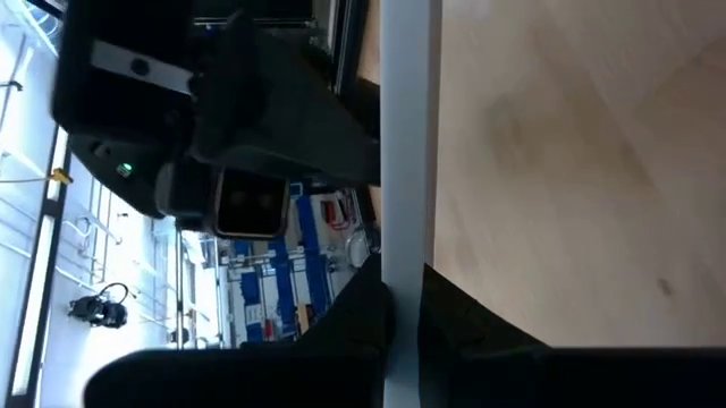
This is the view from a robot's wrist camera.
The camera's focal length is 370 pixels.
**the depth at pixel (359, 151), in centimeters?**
The camera is 12.8 centimeters from pixel (359, 151).

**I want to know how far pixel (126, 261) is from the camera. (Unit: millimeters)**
3624 millimeters.

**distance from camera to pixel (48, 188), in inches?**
Maybe 117.4 inches.

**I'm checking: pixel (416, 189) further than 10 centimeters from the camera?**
no

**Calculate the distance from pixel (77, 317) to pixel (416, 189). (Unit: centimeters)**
Just about 387.2 centimeters.

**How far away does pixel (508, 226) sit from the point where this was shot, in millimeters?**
Approximately 209 millimeters.

